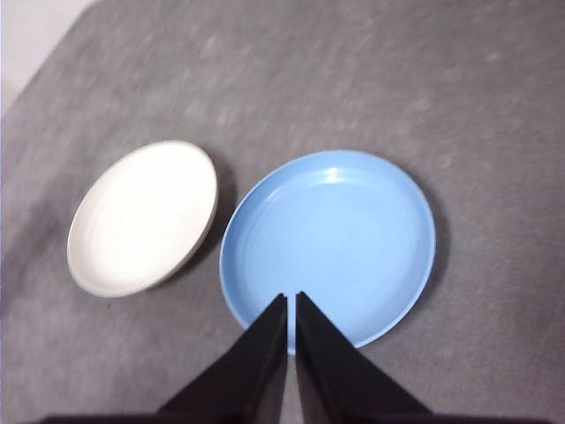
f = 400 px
Which one's nearer to the gripper jaws — the blue plate seen at (x=334, y=227) or the white plate seen at (x=144, y=216)?
1. the white plate 2. the blue plate
-> 2. the blue plate
